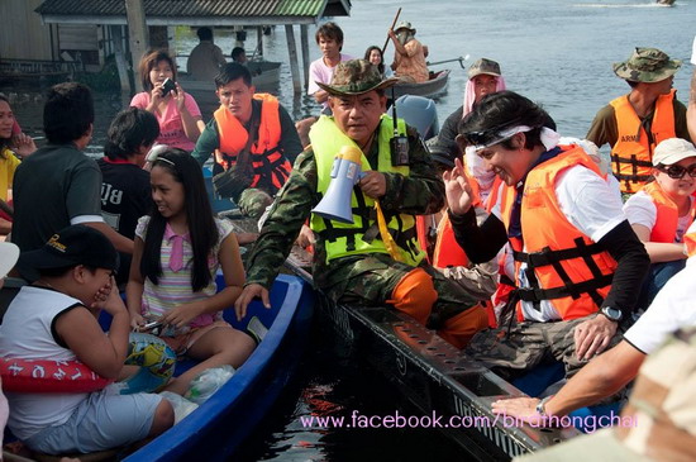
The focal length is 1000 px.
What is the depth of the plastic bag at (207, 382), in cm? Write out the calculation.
Edge pixels: (188, 400), (229, 365)
True size: about 26.2 cm
Size in pixels = sqrt((229 - 188)^2 + (400 - 365)^2) = 54 px
Depth = focal length * true size / size in pixels = 1000 * 26.2 / 54 = 485.2 cm
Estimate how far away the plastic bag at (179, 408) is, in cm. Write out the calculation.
Edge pixels: (163, 391), (178, 423)
True size: about 16.2 cm
Size in pixels = sqrt((178 - 163)^2 + (423 - 391)^2) = 35 px
Depth = focal length * true size / size in pixels = 1000 * 16.2 / 35 = 462.9 cm
